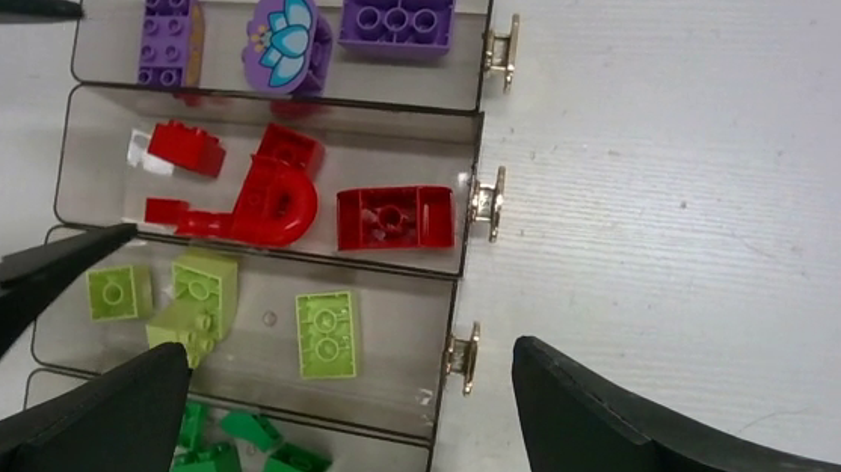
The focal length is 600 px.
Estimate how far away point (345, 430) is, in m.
0.352
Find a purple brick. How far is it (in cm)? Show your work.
Location: (385, 23)
Opposite edges: (342, 22), (452, 27)
Size in the image = sqrt((452 - 342)**2 + (27 - 22)**2) = 110 px
Physical size ~ 6.3 cm
Distance = focal length * physical size / size in the image = 600 * 6.3 / 110 = 34.4 cm
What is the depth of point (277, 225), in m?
0.321
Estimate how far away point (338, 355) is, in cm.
33.5
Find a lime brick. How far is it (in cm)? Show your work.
Location: (120, 290)
Opposite edges: (88, 296), (151, 290)
Size in the image = sqrt((151 - 88)**2 + (296 - 290)**2) = 63 px
Physical size ~ 3.8 cm
Distance = focal length * physical size / size in the image = 600 * 3.8 / 63 = 36.2 cm
